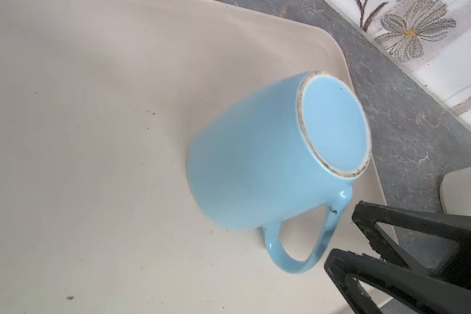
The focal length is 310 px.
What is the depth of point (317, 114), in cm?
16.8
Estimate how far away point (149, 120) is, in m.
0.214
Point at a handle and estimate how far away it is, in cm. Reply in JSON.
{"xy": [287, 264], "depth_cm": 22.1}
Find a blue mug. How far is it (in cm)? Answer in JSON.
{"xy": [278, 160], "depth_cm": 16.1}
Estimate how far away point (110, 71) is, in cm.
20.7
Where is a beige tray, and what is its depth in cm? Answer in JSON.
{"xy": [12, 85], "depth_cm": 17.2}
